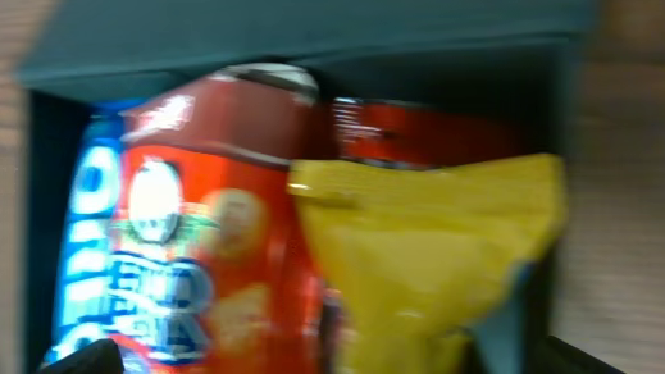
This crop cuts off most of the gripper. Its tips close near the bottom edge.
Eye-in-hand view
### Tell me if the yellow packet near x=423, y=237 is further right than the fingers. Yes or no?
Yes

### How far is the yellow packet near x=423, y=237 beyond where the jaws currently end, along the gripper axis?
1.1 cm

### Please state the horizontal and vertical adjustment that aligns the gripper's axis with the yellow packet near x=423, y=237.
2.3 cm to the right and 2.9 cm up

